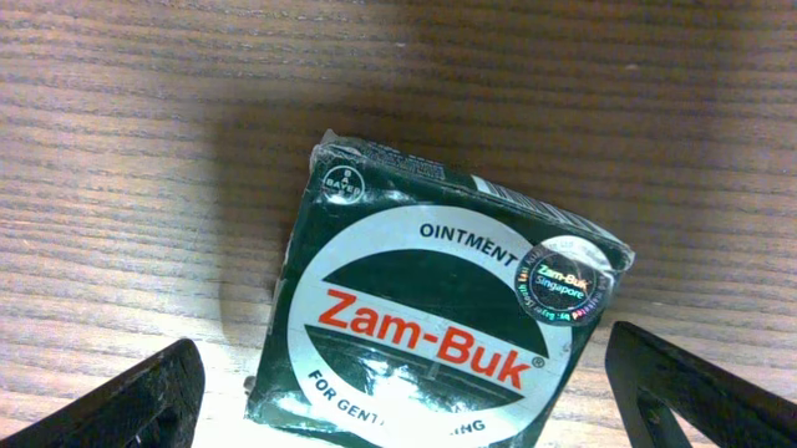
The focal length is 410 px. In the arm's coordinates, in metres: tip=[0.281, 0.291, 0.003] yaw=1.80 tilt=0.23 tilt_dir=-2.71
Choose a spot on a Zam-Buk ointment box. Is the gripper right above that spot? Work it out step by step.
Zam-Buk ointment box: at (435, 310)
Where the gripper would land: (394, 370)
Gap right in the picture ≈ 0.009 m
Gap up in the picture ≈ 0.017 m
Picture right, in the arm's axes = (cos(yaw), sin(yaw)) = (cos(1.80), sin(1.80)) = (-0.227, 0.974)
Picture up, in the arm's axes = (-sin(yaw), cos(yaw)) = (-0.974, -0.227)
Move = gap right × picture right + gap up × picture up = 0.009 × (-0.227, 0.974) + 0.017 × (-0.974, -0.227) = (-0.019, 0.005) m
New position = tip + move = (0.281, 0.291) + (-0.019, 0.005) = (0.262, 0.296) m
Length of the move = √((-0.019)² + 0.005²) = 0.01965 m
Lined up (within 0.02 m)? 0.01965 < 0.02, so yes
